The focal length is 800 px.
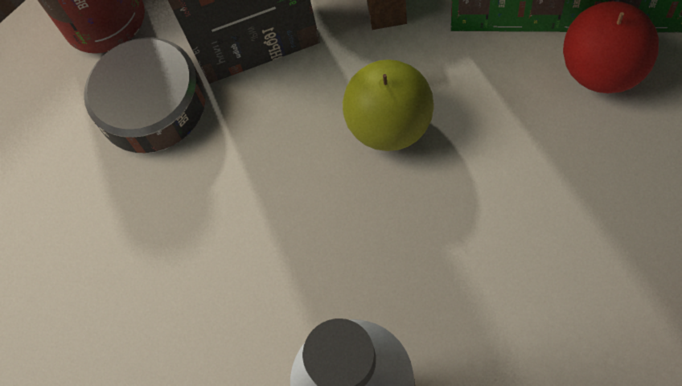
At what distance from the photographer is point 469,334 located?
0.523 m

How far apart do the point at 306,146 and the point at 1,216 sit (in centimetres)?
23.3

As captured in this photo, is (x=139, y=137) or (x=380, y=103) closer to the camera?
(x=380, y=103)

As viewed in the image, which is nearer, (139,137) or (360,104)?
(360,104)

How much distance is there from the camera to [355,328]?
33.8cm

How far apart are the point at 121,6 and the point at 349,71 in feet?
0.594

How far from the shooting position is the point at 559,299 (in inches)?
20.69

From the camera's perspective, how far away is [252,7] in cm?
56.2

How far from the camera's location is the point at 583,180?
55.7cm

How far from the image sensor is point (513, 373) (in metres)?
0.510

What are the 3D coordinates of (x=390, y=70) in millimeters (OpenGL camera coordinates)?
(33, 83, -543)

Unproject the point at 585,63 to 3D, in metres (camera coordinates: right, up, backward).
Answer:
(0.166, 0.088, -0.546)

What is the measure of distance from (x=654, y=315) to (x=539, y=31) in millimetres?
227

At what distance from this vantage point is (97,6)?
1.948 feet

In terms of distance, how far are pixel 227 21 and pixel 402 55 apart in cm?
13.7

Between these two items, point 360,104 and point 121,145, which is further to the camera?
point 121,145

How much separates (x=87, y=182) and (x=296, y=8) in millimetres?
202

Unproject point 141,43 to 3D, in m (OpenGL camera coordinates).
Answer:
(-0.150, 0.112, -0.602)

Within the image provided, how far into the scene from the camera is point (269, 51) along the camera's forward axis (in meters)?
0.612

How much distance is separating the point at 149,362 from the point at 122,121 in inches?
6.74

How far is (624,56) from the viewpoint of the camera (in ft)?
1.753
